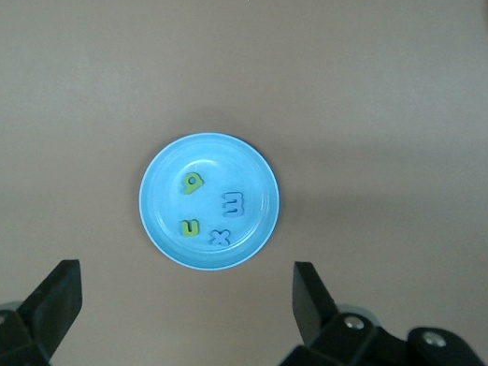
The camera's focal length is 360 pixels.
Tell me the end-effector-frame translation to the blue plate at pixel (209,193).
1.0 centimeters right, 4.1 centimeters down, 37.1 centimeters forward.
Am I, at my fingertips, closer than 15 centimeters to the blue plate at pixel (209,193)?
No.
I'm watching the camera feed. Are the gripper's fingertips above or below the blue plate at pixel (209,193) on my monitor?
Below.
